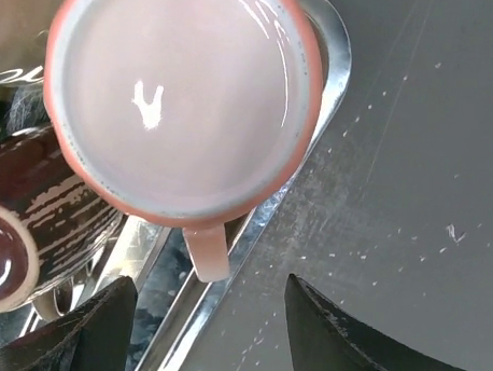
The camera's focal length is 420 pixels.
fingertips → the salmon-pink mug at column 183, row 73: 0.072 m.
